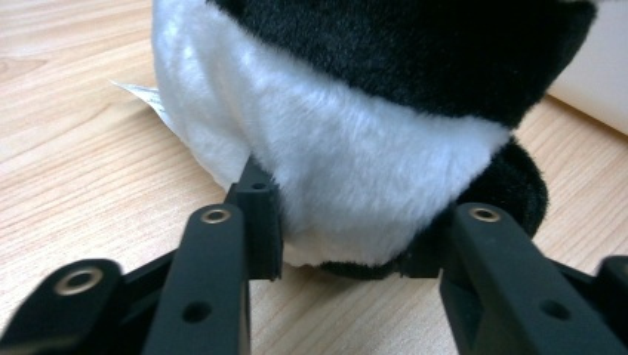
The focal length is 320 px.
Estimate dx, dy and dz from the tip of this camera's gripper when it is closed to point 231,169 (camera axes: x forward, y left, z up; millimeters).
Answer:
(3, 33, -2)

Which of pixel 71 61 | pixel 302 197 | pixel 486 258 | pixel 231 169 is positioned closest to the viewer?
pixel 486 258

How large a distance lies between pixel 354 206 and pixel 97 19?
0.850 feet

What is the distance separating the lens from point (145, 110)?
17.9 centimetres

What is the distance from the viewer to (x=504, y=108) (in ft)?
0.241

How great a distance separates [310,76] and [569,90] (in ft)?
0.628

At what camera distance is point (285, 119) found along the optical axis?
80mm

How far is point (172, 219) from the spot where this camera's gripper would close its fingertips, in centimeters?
7.6

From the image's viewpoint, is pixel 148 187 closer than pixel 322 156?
No

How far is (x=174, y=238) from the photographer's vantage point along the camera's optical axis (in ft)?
0.437

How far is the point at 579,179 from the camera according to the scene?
0.171 metres

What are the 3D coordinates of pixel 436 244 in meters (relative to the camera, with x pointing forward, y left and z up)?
(0.087, -0.033, -0.018)

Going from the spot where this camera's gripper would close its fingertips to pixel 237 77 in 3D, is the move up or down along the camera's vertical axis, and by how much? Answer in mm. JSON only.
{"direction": "up", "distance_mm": 22}

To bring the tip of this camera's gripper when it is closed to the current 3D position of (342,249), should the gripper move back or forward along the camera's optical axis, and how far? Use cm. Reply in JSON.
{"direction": "back", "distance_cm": 1.7}

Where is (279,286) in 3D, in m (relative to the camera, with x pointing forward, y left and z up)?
(0.125, 0.014, -0.042)

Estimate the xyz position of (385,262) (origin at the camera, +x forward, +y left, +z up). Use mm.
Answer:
(93, -21, -24)

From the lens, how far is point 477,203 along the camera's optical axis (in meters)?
0.082

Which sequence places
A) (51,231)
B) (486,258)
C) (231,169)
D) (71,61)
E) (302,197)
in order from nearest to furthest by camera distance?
(486,258), (302,197), (231,169), (51,231), (71,61)

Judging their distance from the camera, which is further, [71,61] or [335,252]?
[71,61]

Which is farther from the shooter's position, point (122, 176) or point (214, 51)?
point (122, 176)

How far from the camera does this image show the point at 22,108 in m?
0.172

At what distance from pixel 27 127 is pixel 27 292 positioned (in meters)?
0.093

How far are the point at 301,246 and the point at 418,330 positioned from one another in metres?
0.061

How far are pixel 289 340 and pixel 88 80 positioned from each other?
0.619 feet

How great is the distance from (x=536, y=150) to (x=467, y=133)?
140mm

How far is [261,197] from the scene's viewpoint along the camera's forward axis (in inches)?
3.13

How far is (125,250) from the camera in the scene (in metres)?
0.128
